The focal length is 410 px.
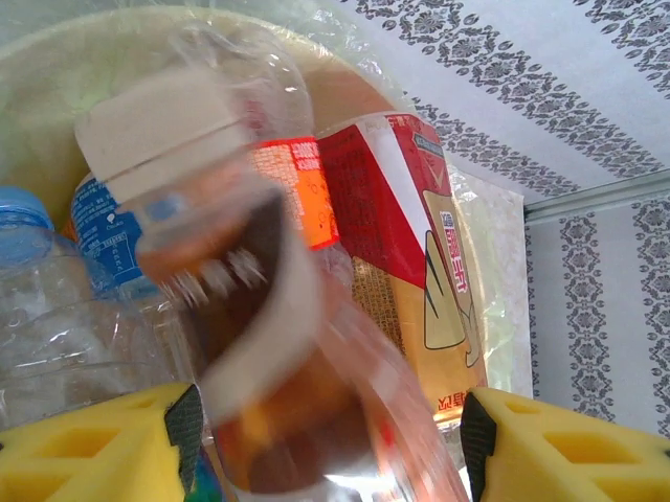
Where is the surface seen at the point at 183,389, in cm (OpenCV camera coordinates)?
(-3.0, 2.8, 8.5)

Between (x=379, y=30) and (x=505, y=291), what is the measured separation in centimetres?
54.2

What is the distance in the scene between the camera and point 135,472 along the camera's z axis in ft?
0.213

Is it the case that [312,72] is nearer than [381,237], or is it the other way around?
[381,237]

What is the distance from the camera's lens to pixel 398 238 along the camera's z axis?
0.176 meters

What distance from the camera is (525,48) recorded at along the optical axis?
44.7 centimetres

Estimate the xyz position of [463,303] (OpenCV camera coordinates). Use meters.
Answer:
(0.060, 0.022, 0.184)

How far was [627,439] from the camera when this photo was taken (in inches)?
2.62

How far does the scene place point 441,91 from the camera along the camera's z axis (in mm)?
529

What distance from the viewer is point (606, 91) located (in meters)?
0.512

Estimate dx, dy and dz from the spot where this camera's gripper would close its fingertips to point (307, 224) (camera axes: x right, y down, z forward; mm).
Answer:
(-9, -46, 64)

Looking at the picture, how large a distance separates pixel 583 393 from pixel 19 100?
930 mm

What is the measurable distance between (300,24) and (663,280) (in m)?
0.801

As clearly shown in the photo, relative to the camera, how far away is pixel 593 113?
560 millimetres

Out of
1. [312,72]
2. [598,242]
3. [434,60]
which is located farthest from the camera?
[598,242]

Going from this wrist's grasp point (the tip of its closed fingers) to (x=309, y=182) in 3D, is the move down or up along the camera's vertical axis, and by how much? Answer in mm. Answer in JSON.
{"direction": "up", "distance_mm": 63}

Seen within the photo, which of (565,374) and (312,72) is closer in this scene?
(312,72)

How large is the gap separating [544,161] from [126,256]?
0.727m

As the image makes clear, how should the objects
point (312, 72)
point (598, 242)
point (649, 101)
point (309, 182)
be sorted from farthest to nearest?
point (598, 242) → point (649, 101) → point (312, 72) → point (309, 182)

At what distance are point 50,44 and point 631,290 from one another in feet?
2.942

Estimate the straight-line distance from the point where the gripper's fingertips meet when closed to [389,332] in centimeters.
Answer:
8.8

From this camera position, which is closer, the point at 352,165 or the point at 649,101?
the point at 352,165

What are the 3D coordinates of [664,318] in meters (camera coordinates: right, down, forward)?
(0.576, 0.110, 0.698)

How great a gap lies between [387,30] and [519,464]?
45.4 centimetres

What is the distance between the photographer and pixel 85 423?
0.234 feet

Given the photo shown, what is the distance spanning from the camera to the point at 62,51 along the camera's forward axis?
0.139 m

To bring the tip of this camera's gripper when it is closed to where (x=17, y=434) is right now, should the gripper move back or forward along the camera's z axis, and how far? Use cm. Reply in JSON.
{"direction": "back", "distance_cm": 2.7}
